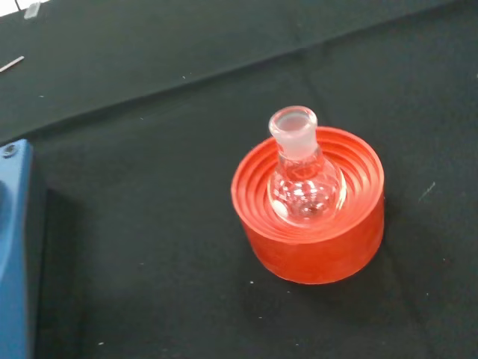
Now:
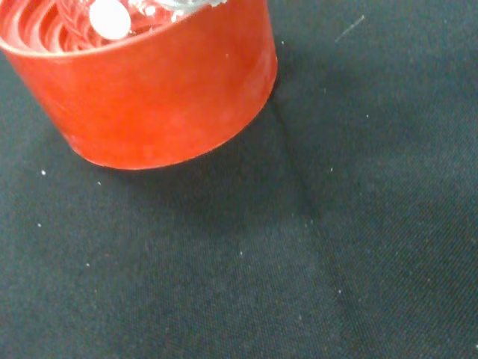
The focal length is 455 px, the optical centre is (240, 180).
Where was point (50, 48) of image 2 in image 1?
[263, 218]
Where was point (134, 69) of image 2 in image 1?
[326, 247]
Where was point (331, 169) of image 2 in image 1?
[427, 293]
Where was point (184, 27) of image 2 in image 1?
[353, 228]
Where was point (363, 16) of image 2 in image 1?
[434, 183]
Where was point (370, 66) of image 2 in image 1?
[442, 222]
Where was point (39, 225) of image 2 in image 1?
[260, 317]
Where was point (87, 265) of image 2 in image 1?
[297, 344]
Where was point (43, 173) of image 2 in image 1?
[251, 282]
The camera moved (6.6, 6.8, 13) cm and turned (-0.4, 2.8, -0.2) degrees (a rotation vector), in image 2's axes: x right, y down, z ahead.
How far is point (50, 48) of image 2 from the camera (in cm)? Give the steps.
In image 1: (263, 218)
Lens distortion: small
With the camera's turn undone = (263, 218) rotated by (0.4, -2.8, 0.2) degrees = (241, 215)
Disparity in x = 241 - 50 = 191 px
Pixels from centre = 241 - 240 = 1 px
Depth = (focal length · move right - pixels from centre · move ahead) / disparity = (455 · 6.6 - 1 · 13) / 191 = (3003 - 13) / 191 = 2990 / 191 = 15.7 cm
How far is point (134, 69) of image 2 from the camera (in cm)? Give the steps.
In image 1: (326, 247)
Lens distortion: small
With the camera's turn undone = (326, 247) rotated by (0.4, -2.8, 0.2) degrees = (303, 243)
Disparity in y = 243 - 69 = 174 px
Pixels from centre = 243 - 180 = 63 px
Depth = (focal length · move down - pixels from centre · move ahead) / disparity = (455 · 6.8 - 63 · 13) / 174 = (3094 - 819) / 174 = 2275 / 174 = 13.1 cm
